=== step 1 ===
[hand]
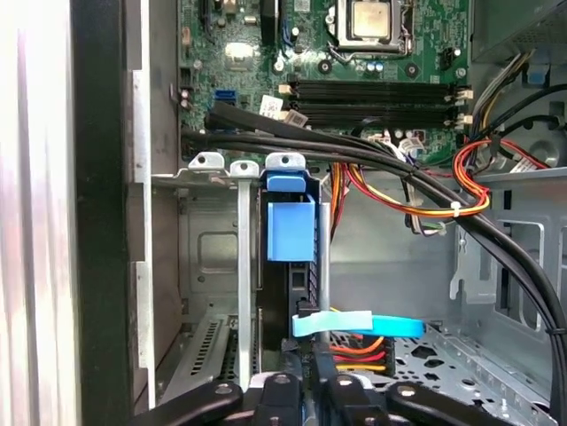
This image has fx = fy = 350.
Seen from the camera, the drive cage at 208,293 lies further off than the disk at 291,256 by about 6 in.
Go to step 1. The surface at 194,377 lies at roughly 8 in from the camera.
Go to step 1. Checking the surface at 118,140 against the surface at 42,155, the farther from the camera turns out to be the surface at 42,155.
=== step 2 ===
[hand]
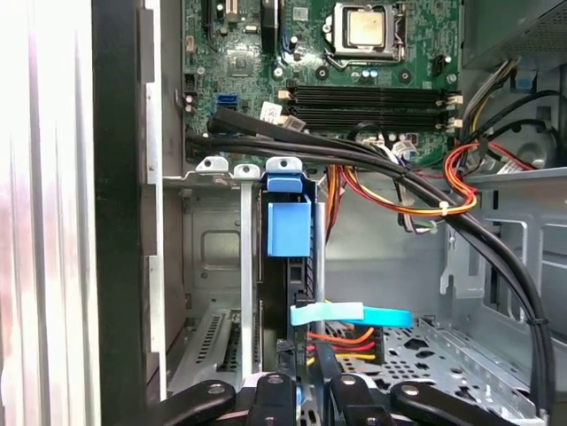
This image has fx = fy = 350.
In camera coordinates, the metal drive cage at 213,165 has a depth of 7 in.
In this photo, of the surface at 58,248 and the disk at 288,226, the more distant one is the surface at 58,248.
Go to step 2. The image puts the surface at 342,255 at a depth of 13 in.
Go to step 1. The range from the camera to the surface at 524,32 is 10 in.
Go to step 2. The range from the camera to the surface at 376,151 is 11 in.
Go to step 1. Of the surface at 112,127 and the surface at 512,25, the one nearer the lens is the surface at 112,127.
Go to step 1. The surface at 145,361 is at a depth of 6 in.
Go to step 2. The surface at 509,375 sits 9 in from the camera.
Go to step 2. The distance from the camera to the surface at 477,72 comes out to 13 in.
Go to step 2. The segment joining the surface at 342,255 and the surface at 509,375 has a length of 6 in.
